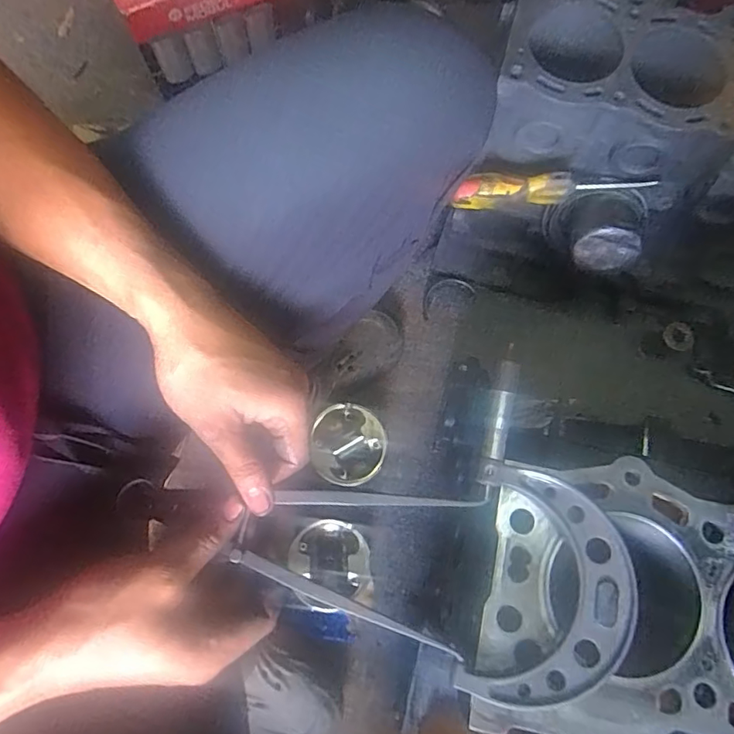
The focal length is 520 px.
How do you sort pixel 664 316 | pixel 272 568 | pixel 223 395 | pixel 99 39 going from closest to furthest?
pixel 223 395 < pixel 272 568 < pixel 664 316 < pixel 99 39

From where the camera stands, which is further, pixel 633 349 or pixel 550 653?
pixel 633 349

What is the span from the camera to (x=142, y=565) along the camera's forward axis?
10.73 inches

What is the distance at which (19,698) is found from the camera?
0.25 m

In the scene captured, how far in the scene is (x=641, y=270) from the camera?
0.62 meters

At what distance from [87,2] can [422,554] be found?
3.169 ft

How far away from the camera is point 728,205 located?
499 mm

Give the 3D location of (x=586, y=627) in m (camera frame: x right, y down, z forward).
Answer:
(0.130, 0.154, 0.316)

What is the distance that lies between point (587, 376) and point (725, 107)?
1.128 ft

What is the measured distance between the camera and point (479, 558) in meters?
0.62

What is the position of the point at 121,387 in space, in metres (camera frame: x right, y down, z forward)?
(-0.167, 0.013, 0.345)

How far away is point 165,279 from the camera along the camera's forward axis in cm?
27.9

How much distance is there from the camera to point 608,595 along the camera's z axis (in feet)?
1.04

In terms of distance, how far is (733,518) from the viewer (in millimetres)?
340

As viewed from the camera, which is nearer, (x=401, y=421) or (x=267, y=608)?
(x=267, y=608)

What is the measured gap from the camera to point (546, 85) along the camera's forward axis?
1.516ft

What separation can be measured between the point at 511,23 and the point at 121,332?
44.3cm

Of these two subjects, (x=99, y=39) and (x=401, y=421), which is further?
(x=99, y=39)

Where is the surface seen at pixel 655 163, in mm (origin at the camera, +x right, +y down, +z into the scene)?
(273, -194, 500)

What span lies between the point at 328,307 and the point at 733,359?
568mm

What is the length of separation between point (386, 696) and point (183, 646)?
0.42 m

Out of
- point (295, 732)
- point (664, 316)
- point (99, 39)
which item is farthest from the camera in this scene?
point (99, 39)

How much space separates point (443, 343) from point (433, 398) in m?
0.07
